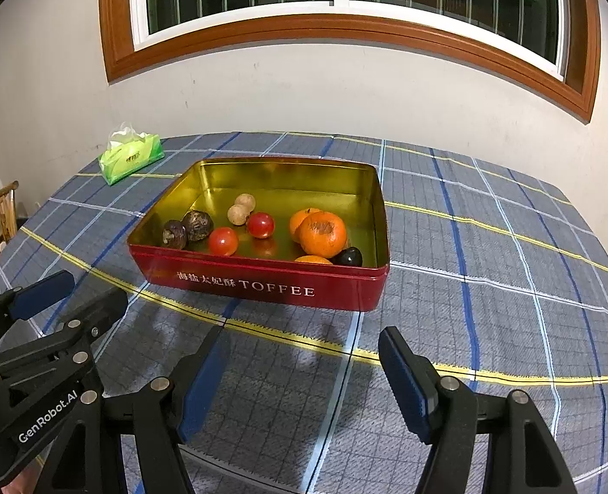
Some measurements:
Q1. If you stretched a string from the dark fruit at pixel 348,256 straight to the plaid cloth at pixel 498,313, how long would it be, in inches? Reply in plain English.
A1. A string stretched from the dark fruit at pixel 348,256 to the plaid cloth at pixel 498,313 would measure 6.5 inches.

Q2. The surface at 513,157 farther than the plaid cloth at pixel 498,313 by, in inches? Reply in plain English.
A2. Seen from the camera, the surface at 513,157 lies further off than the plaid cloth at pixel 498,313 by about 12.9 inches.

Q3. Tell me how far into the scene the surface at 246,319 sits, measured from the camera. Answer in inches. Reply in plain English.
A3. The camera sees the surface at 246,319 at a depth of 8.2 inches.

